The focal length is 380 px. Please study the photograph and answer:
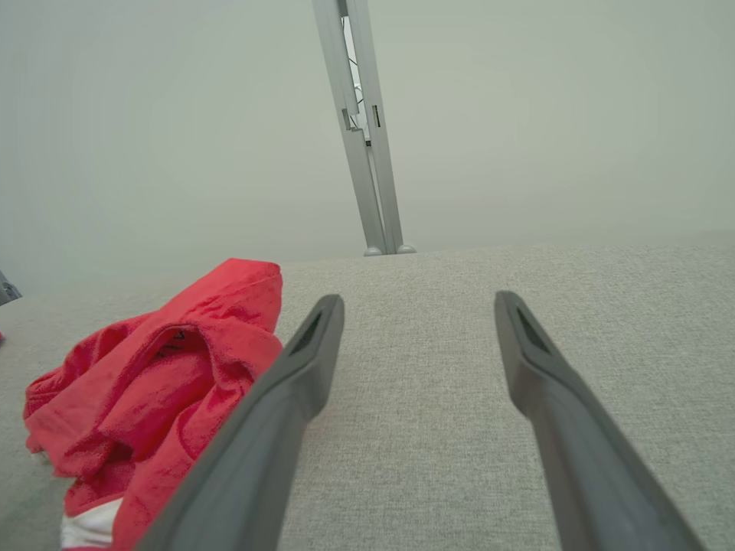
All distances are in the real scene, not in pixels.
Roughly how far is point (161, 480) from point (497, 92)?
0.626 meters

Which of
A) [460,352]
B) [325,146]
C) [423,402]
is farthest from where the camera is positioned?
[325,146]

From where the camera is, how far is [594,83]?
0.540 m

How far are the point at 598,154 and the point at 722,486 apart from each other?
564mm

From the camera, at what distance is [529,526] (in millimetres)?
167

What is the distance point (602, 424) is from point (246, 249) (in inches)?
32.12

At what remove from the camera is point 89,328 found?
0.412 meters

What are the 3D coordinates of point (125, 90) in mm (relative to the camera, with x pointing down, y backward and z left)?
(-328, -700, 426)

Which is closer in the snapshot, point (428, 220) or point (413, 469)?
point (413, 469)

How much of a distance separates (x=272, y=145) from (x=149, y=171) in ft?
0.878

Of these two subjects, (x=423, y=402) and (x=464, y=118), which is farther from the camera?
(x=464, y=118)

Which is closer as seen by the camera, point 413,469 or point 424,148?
point 413,469

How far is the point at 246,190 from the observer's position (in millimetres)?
752

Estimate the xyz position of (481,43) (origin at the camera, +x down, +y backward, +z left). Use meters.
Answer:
(-0.349, -0.548, -0.171)

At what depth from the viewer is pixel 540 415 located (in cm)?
7.4

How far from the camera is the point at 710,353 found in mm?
224

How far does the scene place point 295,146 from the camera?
689 mm

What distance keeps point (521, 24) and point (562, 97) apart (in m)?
0.123

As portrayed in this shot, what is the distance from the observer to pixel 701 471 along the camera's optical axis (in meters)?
0.167

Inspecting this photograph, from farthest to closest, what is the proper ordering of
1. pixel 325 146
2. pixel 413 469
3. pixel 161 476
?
pixel 325 146
pixel 413 469
pixel 161 476

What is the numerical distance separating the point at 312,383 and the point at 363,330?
229 millimetres

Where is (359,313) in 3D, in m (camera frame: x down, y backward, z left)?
(0.034, -0.337, 0.006)

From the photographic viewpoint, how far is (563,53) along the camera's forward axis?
529mm
